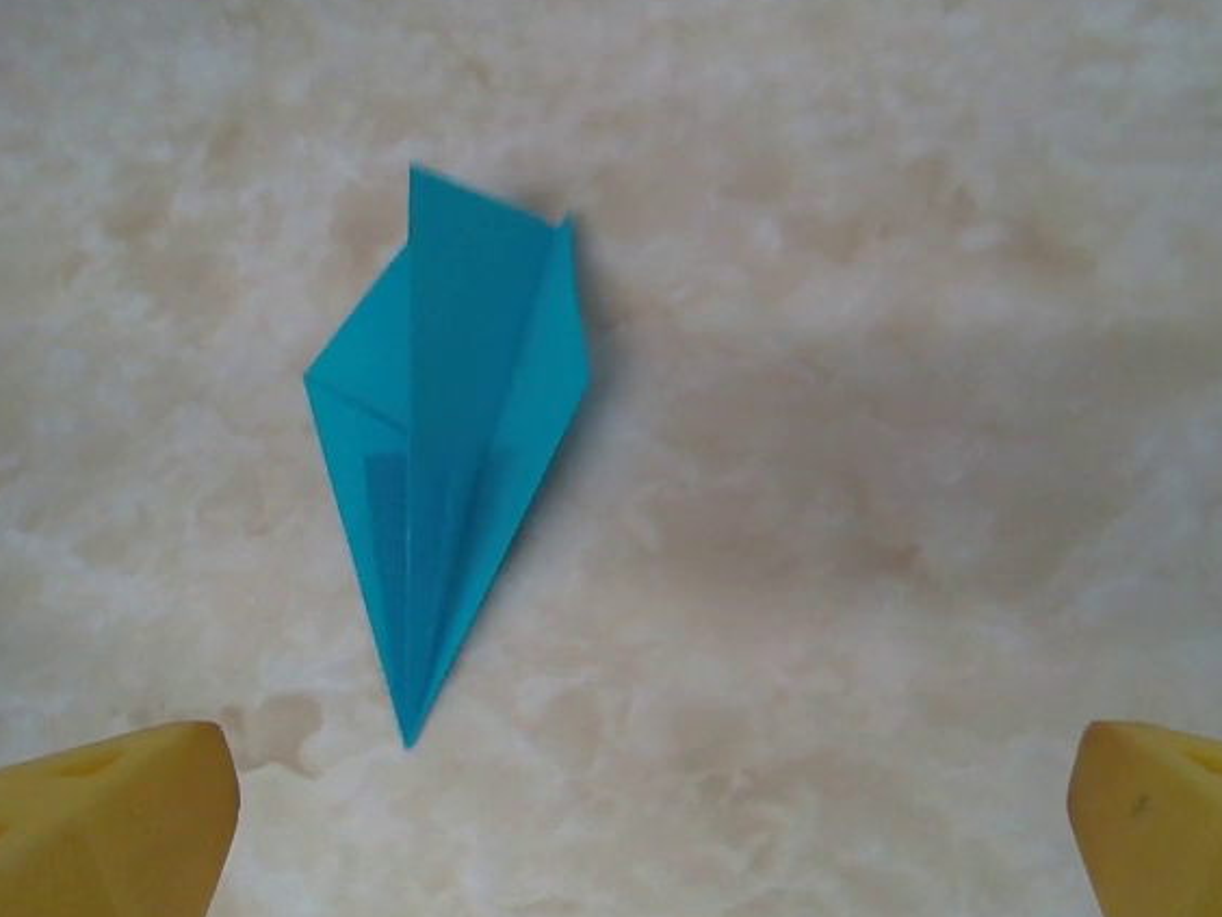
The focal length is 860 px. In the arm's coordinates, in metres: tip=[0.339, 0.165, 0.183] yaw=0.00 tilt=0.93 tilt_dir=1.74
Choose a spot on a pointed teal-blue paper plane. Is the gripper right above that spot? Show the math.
Pointed teal-blue paper plane: at (449, 382)
Going straight down, the gripper lands at: (783, 828)
Offset right in the image: about -0.101 m
Offset up in the image: about 0.141 m
Image right, in the arm's axes = (cos(yaw), sin(yaw)) = (cos(0.00), sin(0.00)) = (1.000, 0.000)
Image up, in the arm's axes = (-sin(yaw), cos(yaw)) = (0.000, 1.000)
Move = offset right * image right + offset up * image up = -0.101 * (1.000, 0.000) + 0.141 * (0.000, 1.000) = (-0.101, 0.141) m
Target = tip + move = (0.339, 0.165) + (-0.101, 0.141) = (0.238, 0.306) m
Distance to move = sqrt((-0.101)^2 + 0.141^2) = 0.173 m
Lined up (within 0.02 m)? 0.173 >= 0.02, so no
